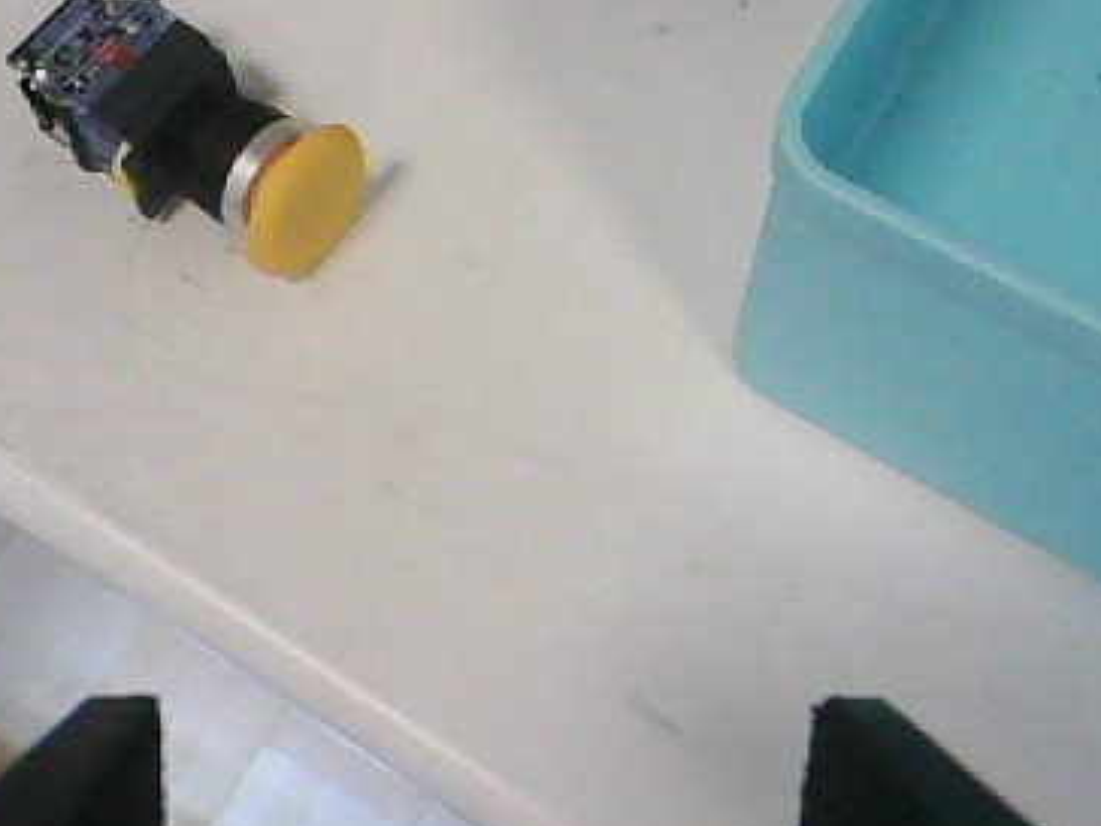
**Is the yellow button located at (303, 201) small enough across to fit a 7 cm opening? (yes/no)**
yes

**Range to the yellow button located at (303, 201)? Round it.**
That's 13 in.

